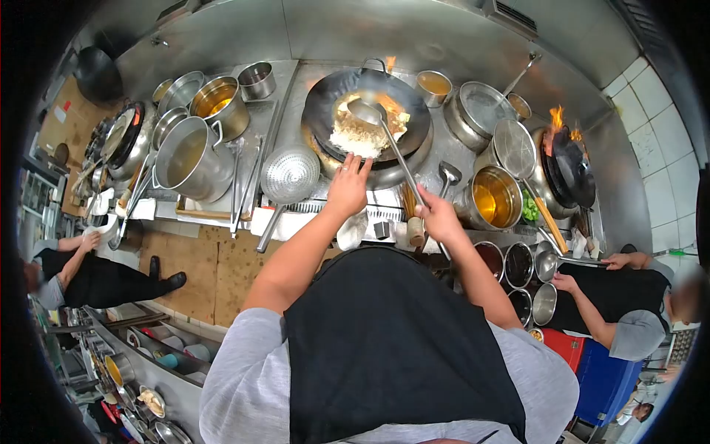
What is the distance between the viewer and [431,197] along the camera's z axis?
51.5 cm

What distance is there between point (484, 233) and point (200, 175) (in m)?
1.083

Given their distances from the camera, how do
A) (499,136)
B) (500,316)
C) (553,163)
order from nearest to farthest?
(500,316), (499,136), (553,163)

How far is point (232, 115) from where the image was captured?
2.270 ft

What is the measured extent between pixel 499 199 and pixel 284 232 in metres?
0.854

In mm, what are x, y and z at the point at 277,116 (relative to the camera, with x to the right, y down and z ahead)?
(-383, -445, 862)

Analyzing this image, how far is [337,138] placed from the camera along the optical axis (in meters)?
0.739

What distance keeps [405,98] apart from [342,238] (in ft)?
1.934

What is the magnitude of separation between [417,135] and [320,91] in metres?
0.398

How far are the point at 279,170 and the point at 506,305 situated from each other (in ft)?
2.868

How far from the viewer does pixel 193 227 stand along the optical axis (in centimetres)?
138.7

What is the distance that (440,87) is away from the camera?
35.55 inches

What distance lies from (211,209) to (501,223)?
1.170 metres

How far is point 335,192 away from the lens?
22.01 inches

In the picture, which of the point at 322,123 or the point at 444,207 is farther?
the point at 322,123

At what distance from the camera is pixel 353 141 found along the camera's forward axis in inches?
29.44

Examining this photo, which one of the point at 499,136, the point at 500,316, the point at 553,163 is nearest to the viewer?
the point at 500,316

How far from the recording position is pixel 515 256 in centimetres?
72.4

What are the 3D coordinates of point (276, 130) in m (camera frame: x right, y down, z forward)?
(-0.388, -0.382, 0.878)

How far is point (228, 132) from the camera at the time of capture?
0.761 m

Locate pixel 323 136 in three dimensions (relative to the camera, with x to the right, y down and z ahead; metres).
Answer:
(-0.147, -0.283, 0.732)

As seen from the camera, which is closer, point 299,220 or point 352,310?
point 352,310

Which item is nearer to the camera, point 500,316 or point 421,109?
point 500,316
